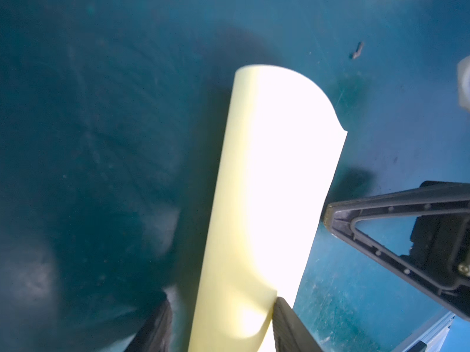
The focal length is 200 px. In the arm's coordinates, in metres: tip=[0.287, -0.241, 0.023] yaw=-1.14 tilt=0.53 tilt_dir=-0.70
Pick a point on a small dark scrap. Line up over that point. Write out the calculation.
Small dark scrap: at (354, 55)
Going straight down, the gripper lands at: (221, 299)
Error right in the picture ≈ 0.089 m
Error up in the picture ≈ 0.111 m
Picture right, in the arm's axes = (cos(yaw), sin(yaw)) = (cos(-1.14), sin(-1.14)) = (0.418, -0.909)
Picture up, in the arm's axes = (-sin(yaw), cos(yaw)) = (0.909, 0.418)
Move = error right × picture right + error up × picture up = 0.089 × (0.418, -0.909) + 0.111 × (0.909, 0.418) = (0.138, -0.035) m
New position = tip + move = (0.287, -0.241) + (0.138, -0.035) = (0.425, -0.276) m
Distance to move = √(0.138² + (-0.035)²) = 0.142 m
Lined up before the move (within 0.02 m)? 0.142 ≥ 0.02, so no
